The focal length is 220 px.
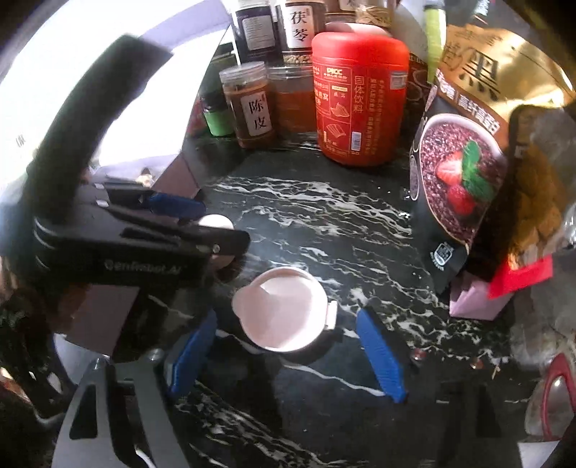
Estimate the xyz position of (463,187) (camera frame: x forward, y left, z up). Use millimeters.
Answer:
(95, -104, 37)

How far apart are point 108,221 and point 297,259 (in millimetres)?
143

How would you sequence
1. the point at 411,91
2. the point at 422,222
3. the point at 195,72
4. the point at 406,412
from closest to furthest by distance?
the point at 406,412 → the point at 422,222 → the point at 195,72 → the point at 411,91

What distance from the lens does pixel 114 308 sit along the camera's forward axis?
0.15 m

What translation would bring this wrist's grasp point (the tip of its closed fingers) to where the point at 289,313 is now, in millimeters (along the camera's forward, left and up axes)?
(19, -1, -8)

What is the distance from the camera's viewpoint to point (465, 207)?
0.10 meters

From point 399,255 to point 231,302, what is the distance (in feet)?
0.48

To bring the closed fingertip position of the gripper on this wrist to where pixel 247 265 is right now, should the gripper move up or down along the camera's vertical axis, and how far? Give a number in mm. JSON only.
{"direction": "up", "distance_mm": 23}

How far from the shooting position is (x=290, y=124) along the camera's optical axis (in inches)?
10.43

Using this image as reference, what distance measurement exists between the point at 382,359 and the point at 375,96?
0.21 meters

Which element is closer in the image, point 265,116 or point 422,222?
point 422,222

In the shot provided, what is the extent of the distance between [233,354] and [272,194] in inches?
6.31

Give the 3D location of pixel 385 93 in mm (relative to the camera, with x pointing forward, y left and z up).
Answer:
(152, -92, 145)

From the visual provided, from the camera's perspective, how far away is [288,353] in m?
0.14

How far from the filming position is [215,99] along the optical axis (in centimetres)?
26.7

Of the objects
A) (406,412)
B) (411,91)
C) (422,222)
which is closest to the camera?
(406,412)

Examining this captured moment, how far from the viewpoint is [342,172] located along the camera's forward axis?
237 mm

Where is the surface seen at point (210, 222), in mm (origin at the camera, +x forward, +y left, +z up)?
(189, 67, 24)

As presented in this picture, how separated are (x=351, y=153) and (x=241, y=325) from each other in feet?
0.66

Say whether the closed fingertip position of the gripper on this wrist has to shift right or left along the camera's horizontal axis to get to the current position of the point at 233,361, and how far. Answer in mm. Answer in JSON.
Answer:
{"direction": "left", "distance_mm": 40}

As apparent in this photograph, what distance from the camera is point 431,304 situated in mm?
144

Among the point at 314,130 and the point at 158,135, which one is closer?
the point at 158,135

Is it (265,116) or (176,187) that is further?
(265,116)

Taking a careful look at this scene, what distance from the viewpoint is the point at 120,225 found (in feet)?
0.23

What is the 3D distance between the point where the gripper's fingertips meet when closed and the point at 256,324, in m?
0.03

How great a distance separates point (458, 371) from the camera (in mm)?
110

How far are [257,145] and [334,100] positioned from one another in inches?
5.49
